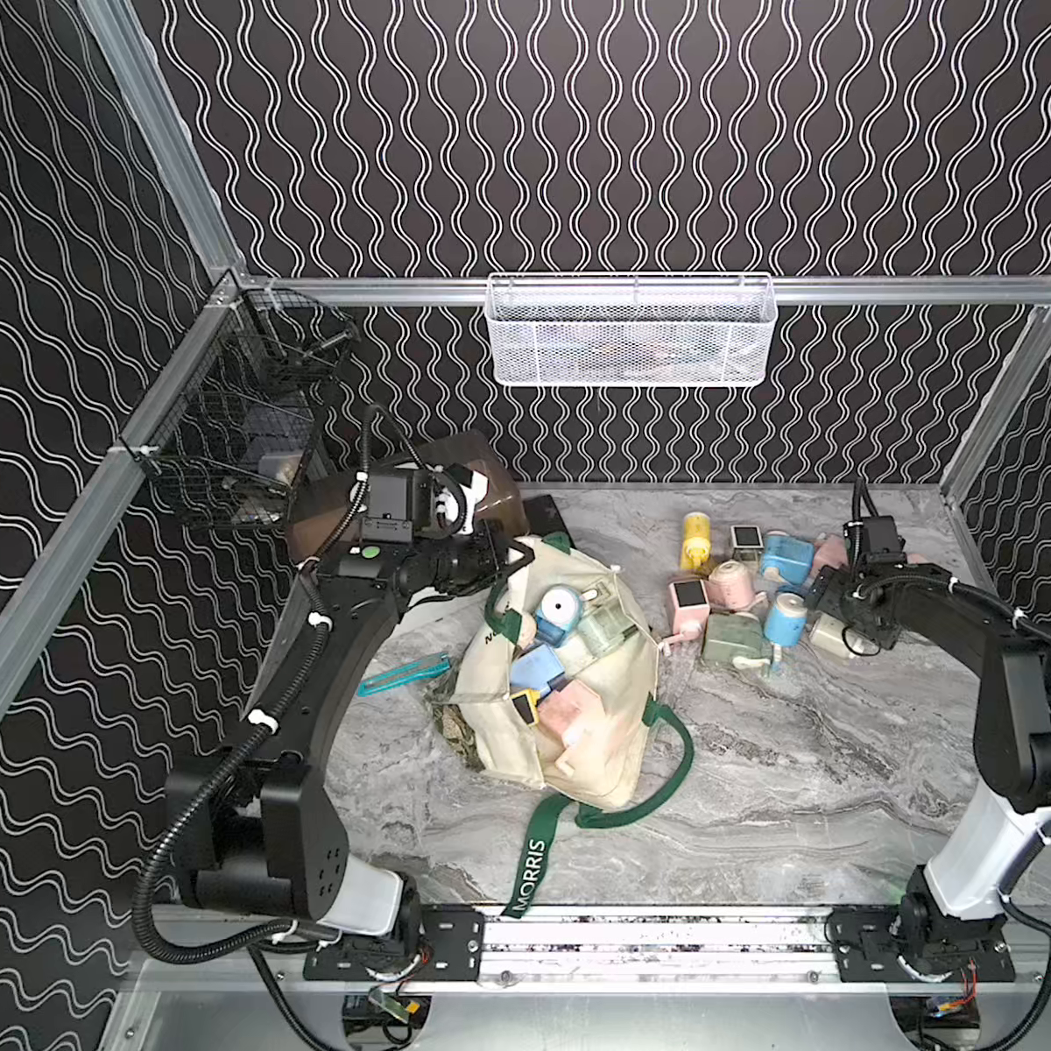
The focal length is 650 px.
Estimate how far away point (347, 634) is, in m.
0.52
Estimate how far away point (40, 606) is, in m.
0.59
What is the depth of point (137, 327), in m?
0.77
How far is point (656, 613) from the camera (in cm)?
105.4
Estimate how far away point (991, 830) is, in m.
0.57
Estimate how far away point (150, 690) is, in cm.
78.4
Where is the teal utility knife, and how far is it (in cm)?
(440, 663), 98.1 cm
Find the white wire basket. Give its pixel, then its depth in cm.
(725, 337), 88.3 cm
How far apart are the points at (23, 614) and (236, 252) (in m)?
0.58
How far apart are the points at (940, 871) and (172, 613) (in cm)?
92.9
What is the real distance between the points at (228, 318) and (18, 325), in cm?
30.9
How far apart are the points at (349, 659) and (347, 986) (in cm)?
41.0
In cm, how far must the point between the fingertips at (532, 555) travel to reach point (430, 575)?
16.3
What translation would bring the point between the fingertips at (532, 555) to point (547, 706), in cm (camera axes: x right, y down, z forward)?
1.1, 20.8, 8.4
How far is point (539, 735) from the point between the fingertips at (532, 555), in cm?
25.9
